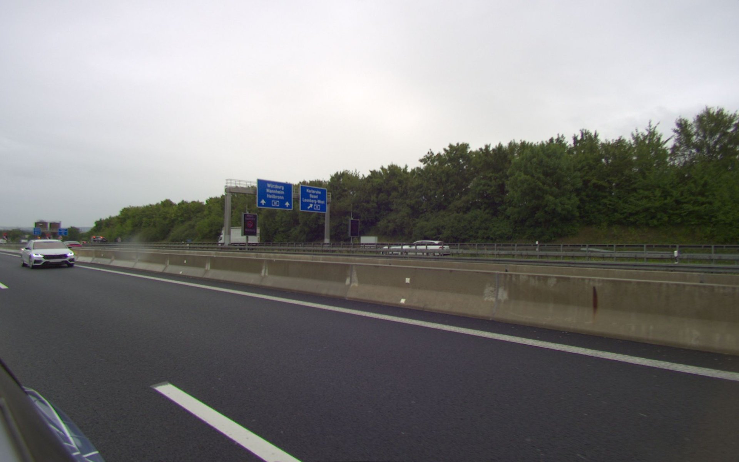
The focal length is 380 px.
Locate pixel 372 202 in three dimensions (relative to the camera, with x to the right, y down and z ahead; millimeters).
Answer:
(1406, -4100, 60221)

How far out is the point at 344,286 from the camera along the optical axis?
29.5 ft

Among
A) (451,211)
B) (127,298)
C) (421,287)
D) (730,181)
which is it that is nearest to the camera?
(421,287)

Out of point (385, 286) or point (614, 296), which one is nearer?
point (614, 296)

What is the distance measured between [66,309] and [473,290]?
8.41m

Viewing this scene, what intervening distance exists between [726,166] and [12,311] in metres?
48.0

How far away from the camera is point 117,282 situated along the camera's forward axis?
13334 mm

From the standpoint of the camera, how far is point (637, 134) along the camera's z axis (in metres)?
39.5

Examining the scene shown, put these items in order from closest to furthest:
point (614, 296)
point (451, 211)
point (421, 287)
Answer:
1. point (614, 296)
2. point (421, 287)
3. point (451, 211)

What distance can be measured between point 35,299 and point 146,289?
250 centimetres

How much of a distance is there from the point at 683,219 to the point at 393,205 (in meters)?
32.3

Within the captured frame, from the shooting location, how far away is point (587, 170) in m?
40.2

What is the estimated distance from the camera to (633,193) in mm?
37692

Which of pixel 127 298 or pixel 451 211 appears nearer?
pixel 127 298

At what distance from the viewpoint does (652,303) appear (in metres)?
5.22

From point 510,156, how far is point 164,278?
4239cm

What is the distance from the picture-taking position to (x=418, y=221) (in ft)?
170

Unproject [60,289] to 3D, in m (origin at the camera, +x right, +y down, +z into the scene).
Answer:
(-9.13, 1.74, 11.55)

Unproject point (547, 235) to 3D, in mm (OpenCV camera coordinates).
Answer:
(19157, 592, 40038)

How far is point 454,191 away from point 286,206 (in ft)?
73.1

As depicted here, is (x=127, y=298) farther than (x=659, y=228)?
No

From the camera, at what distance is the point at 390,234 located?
2167 inches

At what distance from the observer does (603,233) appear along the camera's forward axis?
1505 inches
